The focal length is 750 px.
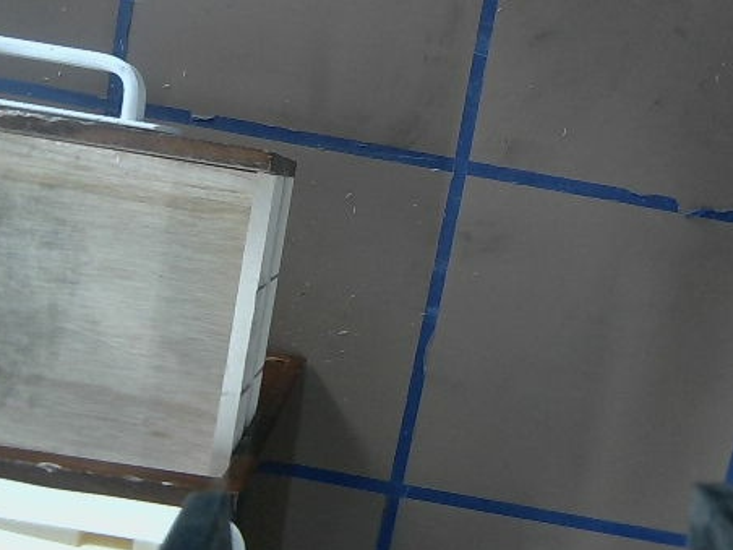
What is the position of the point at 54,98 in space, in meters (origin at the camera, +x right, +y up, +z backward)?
(-0.216, 0.122, -0.524)

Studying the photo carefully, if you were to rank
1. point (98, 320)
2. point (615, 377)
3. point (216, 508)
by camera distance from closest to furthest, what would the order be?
1. point (216, 508)
2. point (98, 320)
3. point (615, 377)

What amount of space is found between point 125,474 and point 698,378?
1.284 ft

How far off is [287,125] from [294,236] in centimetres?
7.7

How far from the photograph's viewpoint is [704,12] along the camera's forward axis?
0.487 meters

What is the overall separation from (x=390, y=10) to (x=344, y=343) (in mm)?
233

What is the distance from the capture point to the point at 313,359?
1.791ft

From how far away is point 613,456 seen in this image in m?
0.546

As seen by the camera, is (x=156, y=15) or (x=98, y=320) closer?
(x=98, y=320)

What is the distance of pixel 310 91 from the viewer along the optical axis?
0.512m

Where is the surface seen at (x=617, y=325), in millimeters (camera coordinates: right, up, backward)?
(177, -36, -529)

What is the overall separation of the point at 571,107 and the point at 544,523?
0.987 feet

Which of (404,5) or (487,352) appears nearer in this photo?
(404,5)

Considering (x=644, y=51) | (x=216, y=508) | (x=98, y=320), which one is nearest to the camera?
(x=216, y=508)

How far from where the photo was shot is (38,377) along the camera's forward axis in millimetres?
420

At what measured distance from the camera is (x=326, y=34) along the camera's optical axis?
505mm

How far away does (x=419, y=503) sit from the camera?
56.0cm

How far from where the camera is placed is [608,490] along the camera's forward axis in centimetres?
55.0

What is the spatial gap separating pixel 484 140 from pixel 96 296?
0.877 feet

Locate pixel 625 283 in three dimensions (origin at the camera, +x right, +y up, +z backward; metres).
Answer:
(0.182, -0.006, -0.523)

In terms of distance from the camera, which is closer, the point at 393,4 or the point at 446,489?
the point at 393,4

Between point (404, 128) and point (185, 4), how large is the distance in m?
0.171

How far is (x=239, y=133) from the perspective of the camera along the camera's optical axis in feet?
1.709
